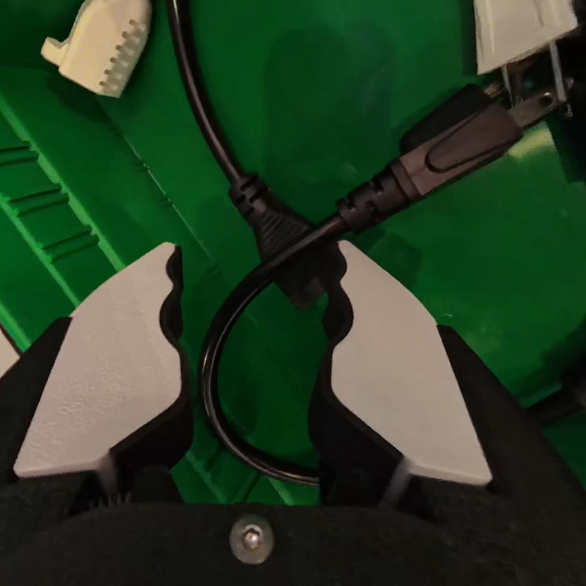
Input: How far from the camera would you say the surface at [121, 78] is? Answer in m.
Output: The surface at [121, 78] has a depth from the camera of 0.163 m.
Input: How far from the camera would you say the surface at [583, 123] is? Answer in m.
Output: The surface at [583, 123] has a depth from the camera of 0.116 m.
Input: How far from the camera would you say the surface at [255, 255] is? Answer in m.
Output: The surface at [255, 255] has a depth from the camera of 0.199 m.
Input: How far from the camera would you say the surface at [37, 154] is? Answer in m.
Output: The surface at [37, 154] has a depth from the camera of 0.159 m.
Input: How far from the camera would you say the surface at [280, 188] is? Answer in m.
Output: The surface at [280, 188] has a depth from the camera of 0.176 m.
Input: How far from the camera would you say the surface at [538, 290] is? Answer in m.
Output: The surface at [538, 290] has a depth from the camera of 0.153 m.
